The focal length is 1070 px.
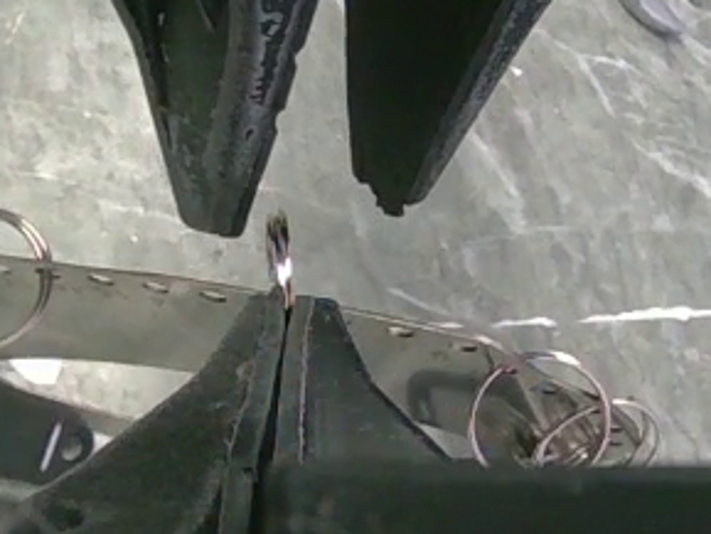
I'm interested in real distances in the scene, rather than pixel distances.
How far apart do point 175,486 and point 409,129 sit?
3.56 inches

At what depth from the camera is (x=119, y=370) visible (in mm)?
317

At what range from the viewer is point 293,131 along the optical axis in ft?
1.202

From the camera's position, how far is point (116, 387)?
31.5cm

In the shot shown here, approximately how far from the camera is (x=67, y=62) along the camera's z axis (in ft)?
1.094

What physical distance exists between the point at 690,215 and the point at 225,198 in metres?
0.339

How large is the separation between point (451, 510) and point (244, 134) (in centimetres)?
10.6

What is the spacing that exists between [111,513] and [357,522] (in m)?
0.049

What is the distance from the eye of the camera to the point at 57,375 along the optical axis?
1.010 feet

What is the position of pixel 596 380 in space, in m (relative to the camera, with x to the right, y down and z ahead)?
(0.089, 0.041, 0.399)

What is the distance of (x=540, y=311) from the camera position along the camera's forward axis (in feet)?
1.302

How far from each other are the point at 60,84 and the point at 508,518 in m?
0.318

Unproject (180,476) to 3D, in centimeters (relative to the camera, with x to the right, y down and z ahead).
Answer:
(-1.4, 1.7, 8.8)

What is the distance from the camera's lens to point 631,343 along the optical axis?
412 mm

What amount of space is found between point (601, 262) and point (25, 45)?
0.748ft

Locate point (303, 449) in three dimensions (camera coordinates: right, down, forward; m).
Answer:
(-0.005, 0.015, 0.093)

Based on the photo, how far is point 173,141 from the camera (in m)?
0.152

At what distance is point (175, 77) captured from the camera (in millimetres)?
145
